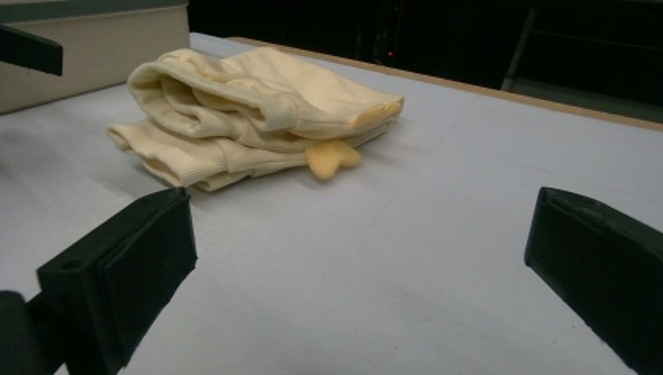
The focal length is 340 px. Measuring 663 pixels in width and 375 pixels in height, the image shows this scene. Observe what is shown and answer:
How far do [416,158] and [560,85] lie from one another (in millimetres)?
1528

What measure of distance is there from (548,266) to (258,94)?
17.9 centimetres

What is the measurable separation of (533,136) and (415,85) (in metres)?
0.16

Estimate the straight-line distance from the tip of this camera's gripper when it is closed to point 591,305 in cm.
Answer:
6.5

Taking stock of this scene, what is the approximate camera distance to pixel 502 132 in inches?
12.96

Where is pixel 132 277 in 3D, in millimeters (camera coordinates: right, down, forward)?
(-37, 17, 63)

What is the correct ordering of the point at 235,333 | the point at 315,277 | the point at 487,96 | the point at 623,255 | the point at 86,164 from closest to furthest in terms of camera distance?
the point at 623,255 → the point at 235,333 → the point at 315,277 → the point at 86,164 → the point at 487,96

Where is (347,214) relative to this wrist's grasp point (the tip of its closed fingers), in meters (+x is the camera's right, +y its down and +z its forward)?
(0.002, 0.011, 0.102)

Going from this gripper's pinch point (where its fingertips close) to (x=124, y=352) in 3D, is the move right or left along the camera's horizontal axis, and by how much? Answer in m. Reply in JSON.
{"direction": "left", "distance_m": 0.046}

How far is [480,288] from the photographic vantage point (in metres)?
0.17

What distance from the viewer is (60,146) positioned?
26.7cm

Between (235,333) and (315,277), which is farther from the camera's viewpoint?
(315,277)

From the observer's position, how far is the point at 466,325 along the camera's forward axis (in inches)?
6.05

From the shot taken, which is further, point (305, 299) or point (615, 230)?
point (305, 299)

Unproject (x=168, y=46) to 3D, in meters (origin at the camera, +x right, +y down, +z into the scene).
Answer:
(-0.203, -0.176, 0.420)

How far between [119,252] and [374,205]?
0.18 meters

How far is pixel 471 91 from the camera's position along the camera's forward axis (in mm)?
430

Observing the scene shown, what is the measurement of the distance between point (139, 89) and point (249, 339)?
17.5cm

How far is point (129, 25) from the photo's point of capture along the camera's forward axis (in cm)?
37.2

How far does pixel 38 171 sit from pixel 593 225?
31.1 cm

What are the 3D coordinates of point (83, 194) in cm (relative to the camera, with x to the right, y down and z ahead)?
(-16.1, 0.5, 21.9)

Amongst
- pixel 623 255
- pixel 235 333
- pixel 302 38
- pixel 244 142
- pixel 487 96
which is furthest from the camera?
pixel 302 38

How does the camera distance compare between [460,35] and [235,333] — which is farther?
[460,35]

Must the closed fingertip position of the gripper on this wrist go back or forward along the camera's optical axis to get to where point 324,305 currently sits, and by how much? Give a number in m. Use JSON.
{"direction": "forward", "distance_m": 0.047}

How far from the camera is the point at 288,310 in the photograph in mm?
156

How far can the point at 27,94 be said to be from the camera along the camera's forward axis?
0.33m

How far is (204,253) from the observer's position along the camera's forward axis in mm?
182
